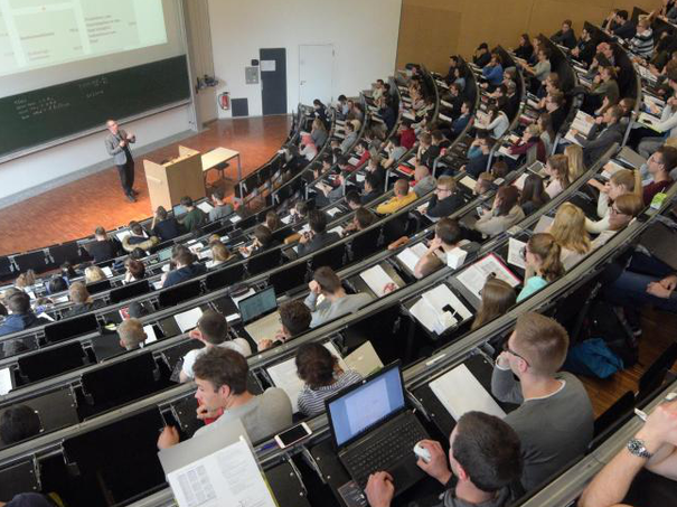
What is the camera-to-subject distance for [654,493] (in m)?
1.79

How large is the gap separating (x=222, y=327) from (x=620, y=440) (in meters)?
2.44

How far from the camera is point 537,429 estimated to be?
2.30 metres

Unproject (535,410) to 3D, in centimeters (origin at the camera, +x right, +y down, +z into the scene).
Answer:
(90, 72, 235)

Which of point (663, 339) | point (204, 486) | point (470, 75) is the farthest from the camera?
point (470, 75)

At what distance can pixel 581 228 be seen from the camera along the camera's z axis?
13.3 ft

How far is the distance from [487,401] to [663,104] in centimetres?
672

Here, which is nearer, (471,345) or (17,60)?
(471,345)

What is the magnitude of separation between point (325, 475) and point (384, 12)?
1568cm

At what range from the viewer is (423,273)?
14.3 feet

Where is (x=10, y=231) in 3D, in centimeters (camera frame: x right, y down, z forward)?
(-624, -42, 1005)

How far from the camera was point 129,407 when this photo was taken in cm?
288

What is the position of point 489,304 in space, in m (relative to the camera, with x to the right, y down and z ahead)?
(0.96, 0.33, 3.30)

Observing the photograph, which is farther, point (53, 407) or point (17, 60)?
point (17, 60)

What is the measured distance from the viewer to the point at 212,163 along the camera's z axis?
1159 cm

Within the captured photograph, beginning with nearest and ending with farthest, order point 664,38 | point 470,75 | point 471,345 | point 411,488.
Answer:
point 411,488, point 471,345, point 664,38, point 470,75

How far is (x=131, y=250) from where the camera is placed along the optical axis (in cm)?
825

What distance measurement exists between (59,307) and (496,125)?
6939mm

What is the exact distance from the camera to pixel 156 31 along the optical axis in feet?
41.4

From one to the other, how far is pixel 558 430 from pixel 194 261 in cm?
452

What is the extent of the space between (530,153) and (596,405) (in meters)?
4.02

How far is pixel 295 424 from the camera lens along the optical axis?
7.96ft

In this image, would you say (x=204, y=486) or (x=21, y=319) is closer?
(x=204, y=486)
